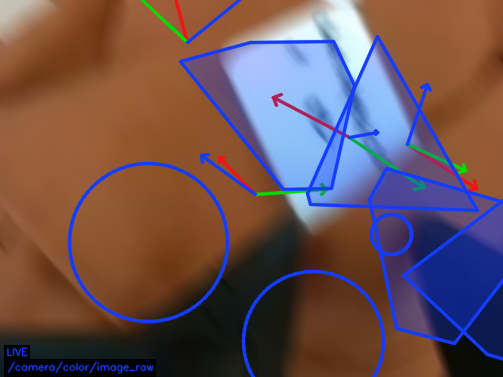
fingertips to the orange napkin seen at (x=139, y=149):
5.4 centimetres left, 1.5 centimetres up, 1.3 centimetres forward
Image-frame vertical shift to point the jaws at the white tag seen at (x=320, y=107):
up
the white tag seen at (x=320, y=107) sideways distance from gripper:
0.9 centimetres left
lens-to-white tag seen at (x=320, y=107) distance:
11.6 centimetres
